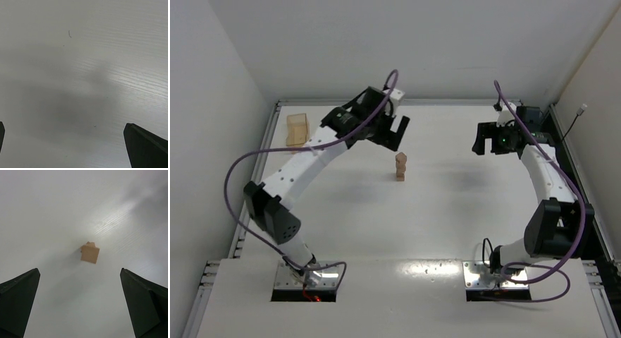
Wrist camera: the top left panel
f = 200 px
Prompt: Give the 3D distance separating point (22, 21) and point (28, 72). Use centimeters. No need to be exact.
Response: approx 8 cm

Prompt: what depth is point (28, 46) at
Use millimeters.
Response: About 317 mm.

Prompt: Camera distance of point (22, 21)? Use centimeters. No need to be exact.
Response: Looks like 32 cm.

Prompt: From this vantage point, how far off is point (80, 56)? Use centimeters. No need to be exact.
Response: Approximately 31 cm.

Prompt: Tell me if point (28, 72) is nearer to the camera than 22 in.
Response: Yes.

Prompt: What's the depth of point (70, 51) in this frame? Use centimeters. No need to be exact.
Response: It's about 31 cm away.

